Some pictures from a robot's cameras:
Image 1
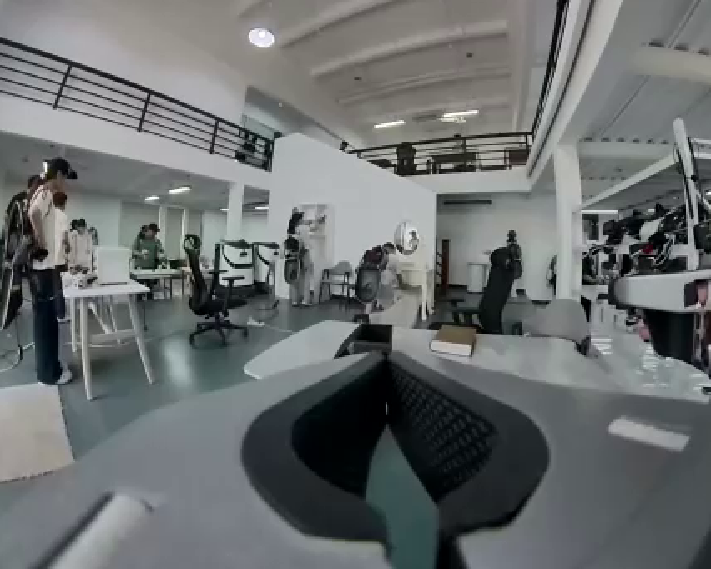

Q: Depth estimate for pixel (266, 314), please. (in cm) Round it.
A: 395 centimeters.
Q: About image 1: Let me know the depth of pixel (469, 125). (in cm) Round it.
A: 737 centimeters.
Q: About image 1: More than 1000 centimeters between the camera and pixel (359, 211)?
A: No.
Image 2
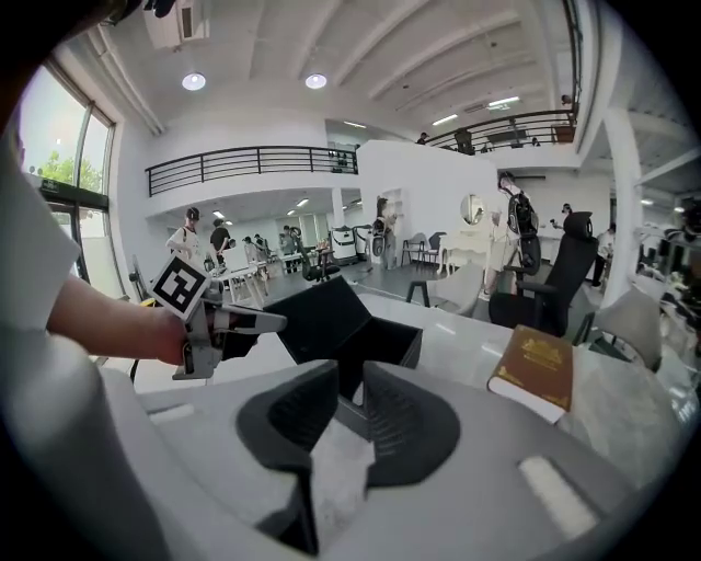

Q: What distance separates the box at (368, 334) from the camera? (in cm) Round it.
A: 37 centimeters.
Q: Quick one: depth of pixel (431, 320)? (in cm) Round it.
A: 50 centimeters.
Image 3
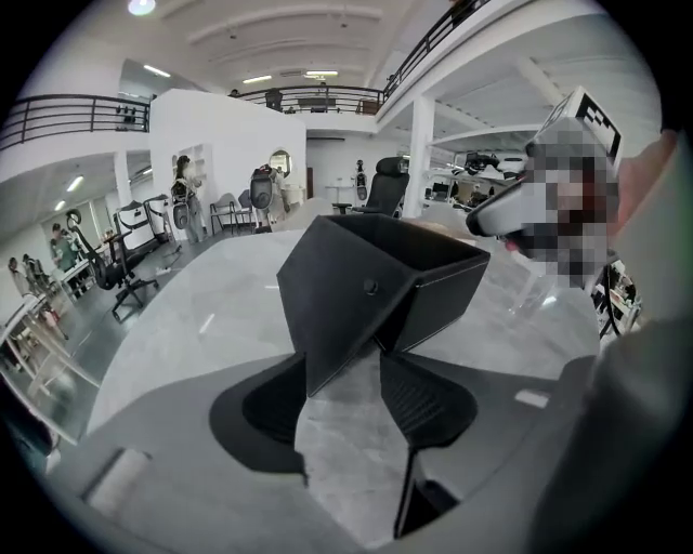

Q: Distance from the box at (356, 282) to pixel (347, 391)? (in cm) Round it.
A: 9 centimeters.
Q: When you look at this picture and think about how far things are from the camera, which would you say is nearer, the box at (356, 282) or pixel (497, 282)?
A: The box at (356, 282).
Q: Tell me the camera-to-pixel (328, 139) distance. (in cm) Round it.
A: 416 centimeters.
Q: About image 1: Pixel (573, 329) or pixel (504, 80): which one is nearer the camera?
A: Pixel (573, 329).
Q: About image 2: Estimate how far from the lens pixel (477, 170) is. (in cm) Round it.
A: 229 centimeters.
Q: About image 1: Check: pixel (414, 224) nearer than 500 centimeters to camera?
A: Yes.
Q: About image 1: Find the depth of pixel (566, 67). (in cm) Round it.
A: 114 centimeters.
